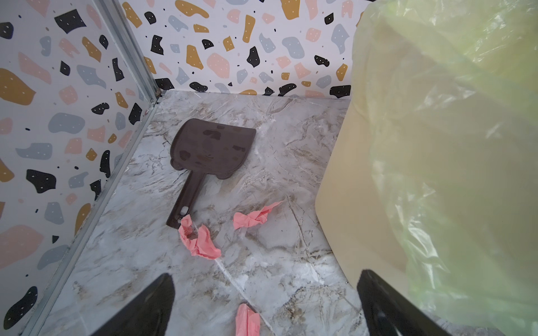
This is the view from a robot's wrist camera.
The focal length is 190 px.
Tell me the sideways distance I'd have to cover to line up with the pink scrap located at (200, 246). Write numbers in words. ninety-five millimetres to the left
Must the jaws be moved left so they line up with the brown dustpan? yes
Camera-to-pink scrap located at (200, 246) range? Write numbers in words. two hundred eighty-seven millimetres
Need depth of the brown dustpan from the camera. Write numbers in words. four hundred millimetres
